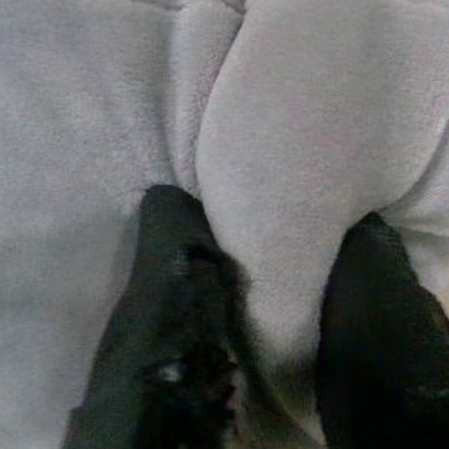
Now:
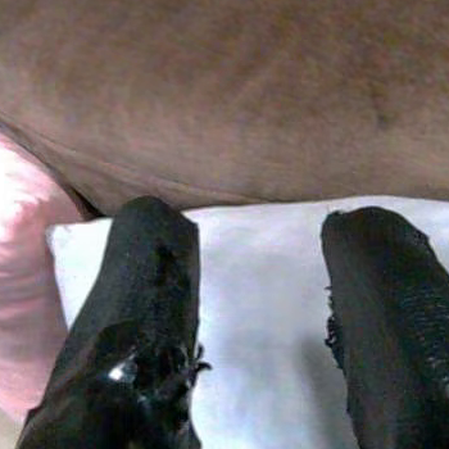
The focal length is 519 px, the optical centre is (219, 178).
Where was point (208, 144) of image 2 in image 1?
out of view
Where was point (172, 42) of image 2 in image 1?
out of view
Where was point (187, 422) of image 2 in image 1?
on the gripper
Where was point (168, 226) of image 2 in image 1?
on the gripper
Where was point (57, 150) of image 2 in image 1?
out of view
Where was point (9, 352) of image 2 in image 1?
out of view
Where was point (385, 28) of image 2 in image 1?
out of view
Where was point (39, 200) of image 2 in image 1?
out of view
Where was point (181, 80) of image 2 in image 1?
out of view
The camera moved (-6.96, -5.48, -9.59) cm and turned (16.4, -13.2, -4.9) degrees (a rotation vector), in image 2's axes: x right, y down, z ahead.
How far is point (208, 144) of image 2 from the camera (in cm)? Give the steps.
Match in image 1: out of view, so can't triangulate
Depth ≈ 24.6 cm
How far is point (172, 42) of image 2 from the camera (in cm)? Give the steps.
Match in image 1: out of view, so can't triangulate
Depth ≈ 27.1 cm
